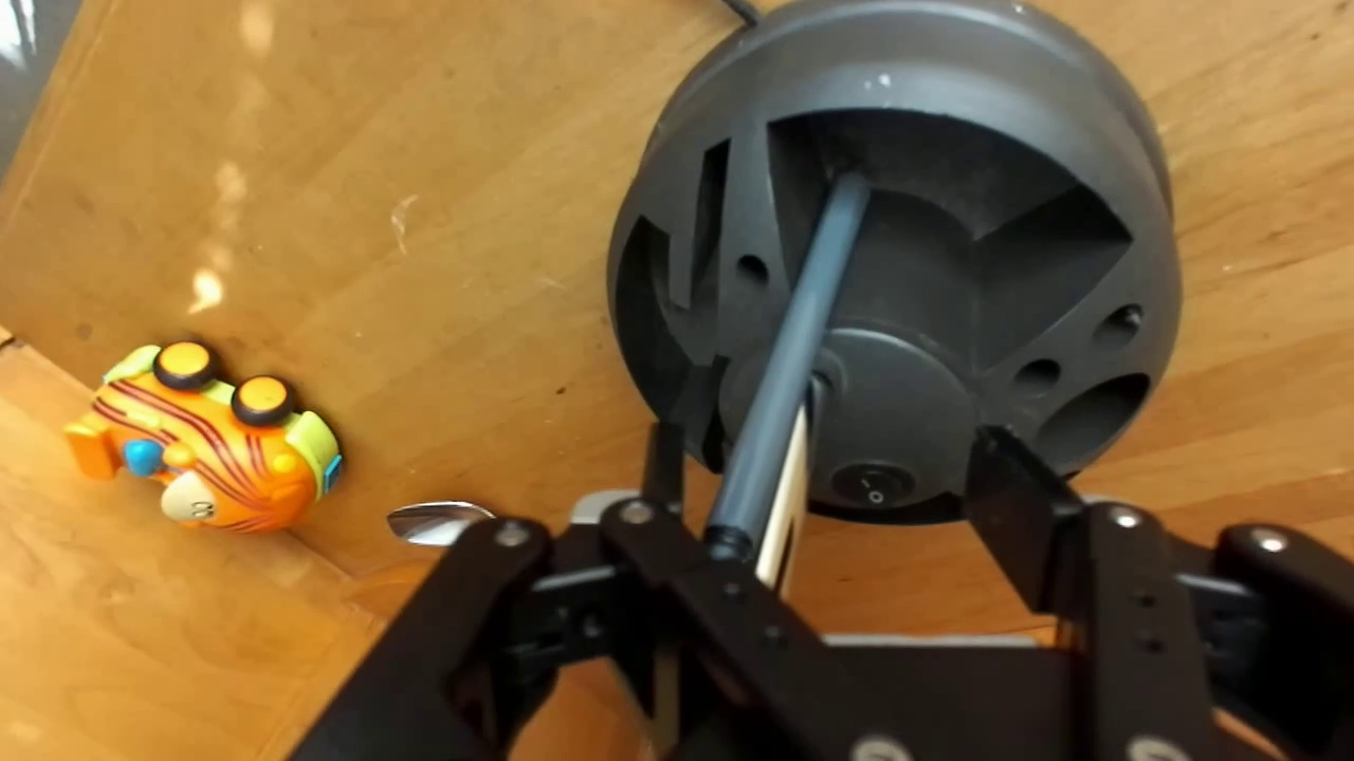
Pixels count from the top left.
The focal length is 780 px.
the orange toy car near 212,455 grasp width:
7.7 centimetres
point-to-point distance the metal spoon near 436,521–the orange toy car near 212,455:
12.0 centimetres
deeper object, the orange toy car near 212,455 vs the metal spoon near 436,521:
the metal spoon
